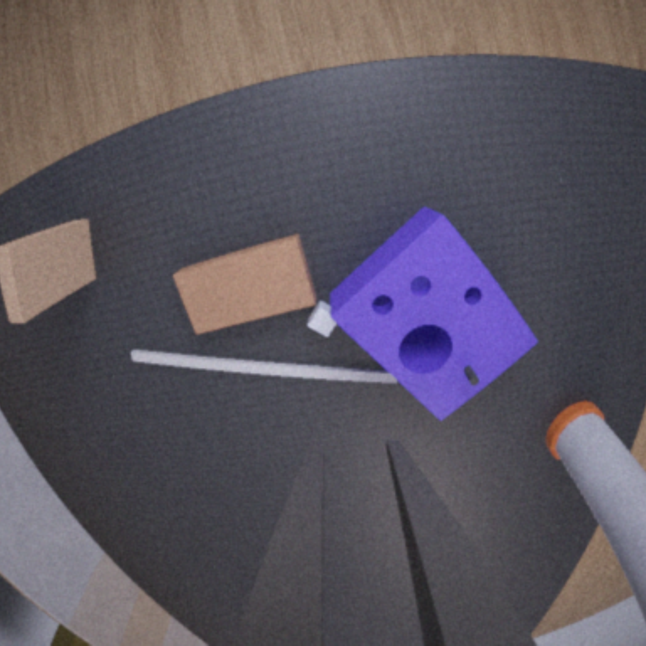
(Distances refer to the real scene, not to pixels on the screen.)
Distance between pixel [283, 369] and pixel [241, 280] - 0.109 m
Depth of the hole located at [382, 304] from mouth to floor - 0.020 m
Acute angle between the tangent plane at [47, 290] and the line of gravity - 0°
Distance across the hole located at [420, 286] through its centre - 0.018 m
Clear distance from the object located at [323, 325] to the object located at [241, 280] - 0.005 m
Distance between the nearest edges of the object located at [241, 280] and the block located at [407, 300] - 0.014 m
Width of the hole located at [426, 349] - 0.049 m
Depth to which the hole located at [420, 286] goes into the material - 0.011 m
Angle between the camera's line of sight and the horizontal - 66°
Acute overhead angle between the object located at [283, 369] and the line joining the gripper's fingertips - 6°
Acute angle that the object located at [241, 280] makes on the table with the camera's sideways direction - 15°
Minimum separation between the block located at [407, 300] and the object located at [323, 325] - 0.007 m
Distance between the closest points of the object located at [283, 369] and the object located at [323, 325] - 0.045 m
